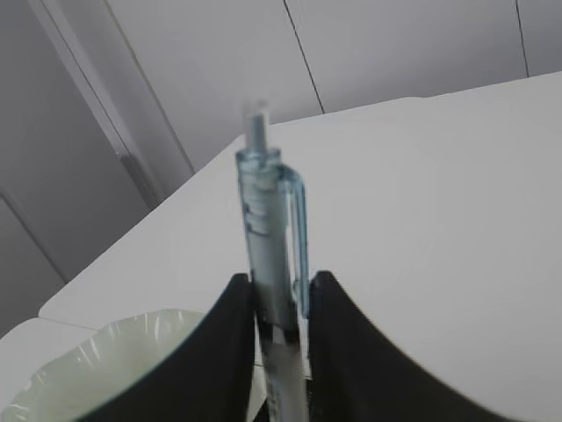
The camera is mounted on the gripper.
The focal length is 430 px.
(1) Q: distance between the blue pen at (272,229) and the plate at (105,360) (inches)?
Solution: 14.4 inches.
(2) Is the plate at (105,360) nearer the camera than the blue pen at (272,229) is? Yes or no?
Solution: No.
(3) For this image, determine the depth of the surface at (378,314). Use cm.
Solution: 37.2 centimeters.
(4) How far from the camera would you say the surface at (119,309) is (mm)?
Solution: 547 millimeters.
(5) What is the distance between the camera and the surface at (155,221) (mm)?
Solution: 771 millimeters.
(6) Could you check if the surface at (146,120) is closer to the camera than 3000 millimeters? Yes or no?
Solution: Yes.
